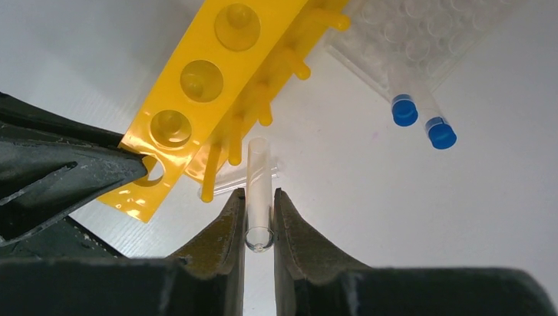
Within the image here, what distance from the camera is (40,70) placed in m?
0.272

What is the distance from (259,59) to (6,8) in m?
0.240

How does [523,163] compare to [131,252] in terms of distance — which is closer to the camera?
[523,163]

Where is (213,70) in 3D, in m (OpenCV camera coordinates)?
(-0.034, -0.046, 0.170)

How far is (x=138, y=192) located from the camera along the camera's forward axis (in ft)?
0.654

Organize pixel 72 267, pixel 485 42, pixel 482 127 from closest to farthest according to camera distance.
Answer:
pixel 72 267 < pixel 485 42 < pixel 482 127

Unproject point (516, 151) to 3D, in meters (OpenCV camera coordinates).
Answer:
(0.192, -0.005, 0.273)

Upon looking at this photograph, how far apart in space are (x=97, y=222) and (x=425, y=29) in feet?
1.104

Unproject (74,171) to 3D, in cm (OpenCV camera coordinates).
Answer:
(-11.0, 0.7, 17.2)

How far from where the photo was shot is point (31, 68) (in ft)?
0.893

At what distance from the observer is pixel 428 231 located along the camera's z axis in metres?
0.304

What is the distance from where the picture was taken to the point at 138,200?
0.663 feet

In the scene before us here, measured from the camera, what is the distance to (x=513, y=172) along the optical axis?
0.917 feet

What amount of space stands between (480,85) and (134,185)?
0.846ft

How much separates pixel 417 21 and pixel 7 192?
0.277m

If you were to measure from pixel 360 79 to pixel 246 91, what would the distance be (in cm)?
8.9

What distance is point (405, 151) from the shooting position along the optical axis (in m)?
0.279

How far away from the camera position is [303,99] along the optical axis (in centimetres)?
26.9

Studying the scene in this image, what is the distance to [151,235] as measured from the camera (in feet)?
1.064

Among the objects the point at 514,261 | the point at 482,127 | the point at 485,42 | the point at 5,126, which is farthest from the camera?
the point at 514,261

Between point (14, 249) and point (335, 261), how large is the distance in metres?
0.398

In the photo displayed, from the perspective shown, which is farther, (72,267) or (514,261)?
(514,261)

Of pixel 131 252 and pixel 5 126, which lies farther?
pixel 131 252
